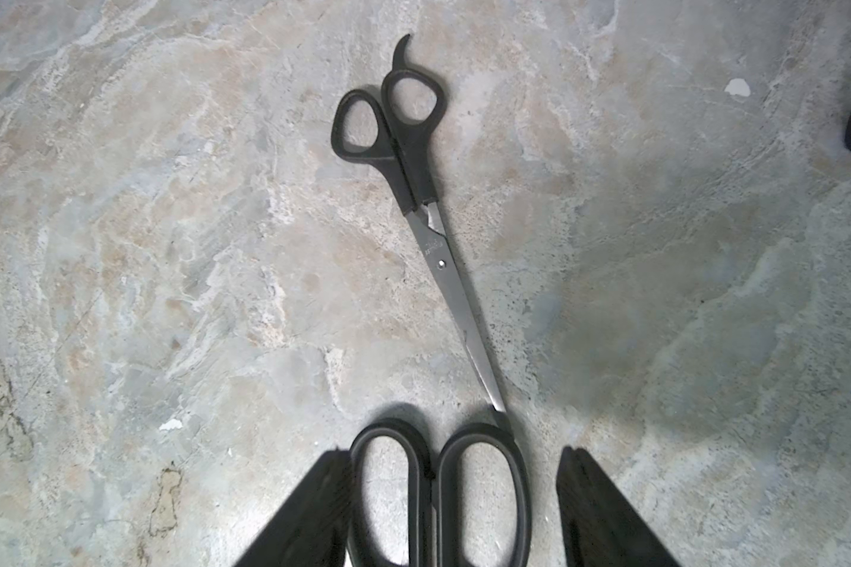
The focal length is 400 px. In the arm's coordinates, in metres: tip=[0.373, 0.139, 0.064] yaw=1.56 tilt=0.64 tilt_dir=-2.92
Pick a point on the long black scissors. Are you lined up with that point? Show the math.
Long black scissors: at (441, 508)
Spot straight below the gripper: (475, 409)
Gap right in the picture ≈ -0.012 m
Gap up in the picture ≈ -0.031 m
Picture right, in the arm's axes = (cos(yaw), sin(yaw)) = (cos(1.56), sin(1.56)) = (0.011, 1.000)
Picture up, in the arm's axes = (-sin(yaw), cos(yaw)) = (-1.000, 0.011)
Move = gap right × picture right + gap up × picture up = -0.012 × (0.011, 1.000) + (-0.031) × (-1.000, 0.011) = (0.031, -0.012) m
New position = tip + move = (0.373, 0.139) + (0.031, -0.012) = (0.404, 0.127) m
Distance to move = √(0.031² + (-0.012)²) = 0.033 m
Lined up (within 0.02 m)? 0.033 ≥ 0.02, so no
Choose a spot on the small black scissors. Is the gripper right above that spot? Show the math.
Small black scissors: at (423, 187)
Spot straight below the gripper: (475, 409)
Gap right in the picture ≈ -0.021 m
Gap up in the picture ≈ 0.084 m
Picture right, in the arm's axes = (cos(yaw), sin(yaw)) = (cos(1.56), sin(1.56)) = (0.011, 1.000)
Picture up, in the arm's axes = (-sin(yaw), cos(yaw)) = (-1.000, 0.011)
Move = gap right × picture right + gap up × picture up = -0.021 × (0.011, 1.000) + 0.084 × (-1.000, 0.011) = (-0.084, -0.020) m
New position = tip + move = (0.373, 0.139) + (-0.084, -0.020) = (0.289, 0.119) m
Distance to move = √((-0.084)² + (-0.020)²) = 0.086 m
Lined up (within 0.02 m)? 0.086 ≥ 0.02, so no
